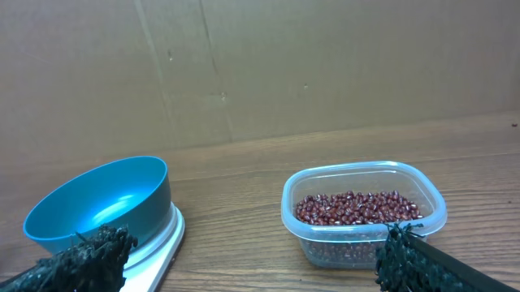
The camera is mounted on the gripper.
Quick one: lateral offset from the jaws to the scale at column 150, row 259? Answer: Left by 13.1 centimeters
whats the distance gripper tips -> the round deep bright blue bowl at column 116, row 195 Answer: Approximately 38.6 centimeters
For alignment with the scale, how much vertical motion in the tool frame does the gripper need? Answer: Down by 18.9 centimeters
